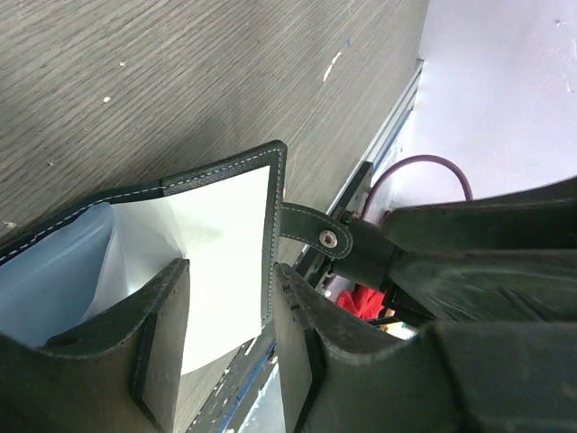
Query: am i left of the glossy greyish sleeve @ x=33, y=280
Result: no
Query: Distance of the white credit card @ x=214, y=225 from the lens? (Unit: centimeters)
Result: about 15.4 centimeters
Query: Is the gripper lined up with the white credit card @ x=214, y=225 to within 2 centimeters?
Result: yes
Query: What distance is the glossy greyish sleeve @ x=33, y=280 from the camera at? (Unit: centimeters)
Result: about 10.0 centimeters
